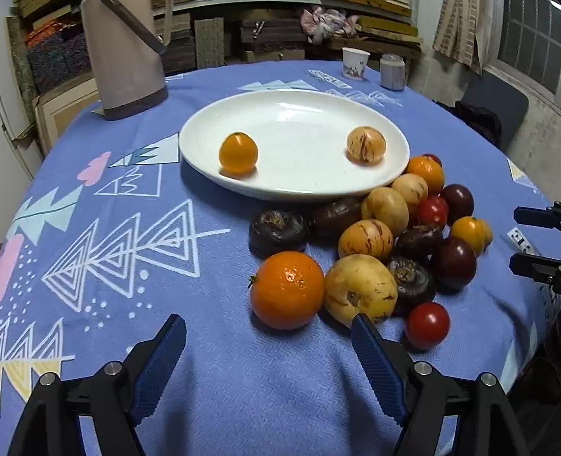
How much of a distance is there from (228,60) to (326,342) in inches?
67.59

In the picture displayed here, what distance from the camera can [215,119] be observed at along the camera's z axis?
305mm

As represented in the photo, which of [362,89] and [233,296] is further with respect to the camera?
[362,89]

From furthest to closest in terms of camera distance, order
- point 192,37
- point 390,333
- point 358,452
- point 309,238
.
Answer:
1. point 192,37
2. point 309,238
3. point 390,333
4. point 358,452

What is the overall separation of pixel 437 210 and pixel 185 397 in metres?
0.229

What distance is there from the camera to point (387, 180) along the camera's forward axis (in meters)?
0.198

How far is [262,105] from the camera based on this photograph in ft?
1.134

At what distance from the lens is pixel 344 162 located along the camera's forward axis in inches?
10.45

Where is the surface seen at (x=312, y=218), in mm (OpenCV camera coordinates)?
(23, -7, 185)

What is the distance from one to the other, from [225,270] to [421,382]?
146 mm

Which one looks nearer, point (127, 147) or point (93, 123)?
point (127, 147)

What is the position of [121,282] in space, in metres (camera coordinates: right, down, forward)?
(-0.124, 0.040, 0.166)

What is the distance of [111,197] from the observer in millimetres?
237

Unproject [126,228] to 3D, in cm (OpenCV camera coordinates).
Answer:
(-14.2, -0.2, 20.4)

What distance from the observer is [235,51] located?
1.399m

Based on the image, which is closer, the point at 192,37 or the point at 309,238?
the point at 309,238

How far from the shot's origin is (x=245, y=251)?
190 millimetres

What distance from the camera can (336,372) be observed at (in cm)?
12.8

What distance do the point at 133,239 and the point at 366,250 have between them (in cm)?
18.8

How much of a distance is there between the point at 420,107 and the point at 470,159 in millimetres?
212

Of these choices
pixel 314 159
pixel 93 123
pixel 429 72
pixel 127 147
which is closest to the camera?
pixel 314 159

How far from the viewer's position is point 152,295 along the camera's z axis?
161mm

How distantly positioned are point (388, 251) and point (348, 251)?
2.7 centimetres
